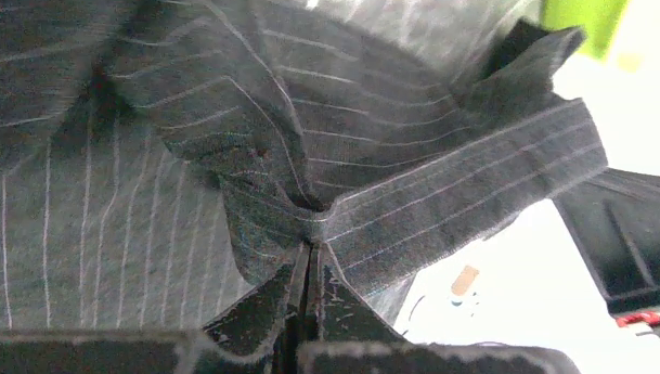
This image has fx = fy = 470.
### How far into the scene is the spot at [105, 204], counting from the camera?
~17.2 centimetres

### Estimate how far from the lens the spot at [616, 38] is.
~43.1 centimetres

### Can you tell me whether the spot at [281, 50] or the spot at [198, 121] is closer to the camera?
the spot at [198, 121]

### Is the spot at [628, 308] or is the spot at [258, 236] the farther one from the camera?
the spot at [628, 308]

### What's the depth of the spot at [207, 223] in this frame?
~22.0 centimetres

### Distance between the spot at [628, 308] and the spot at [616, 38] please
~29.9 centimetres

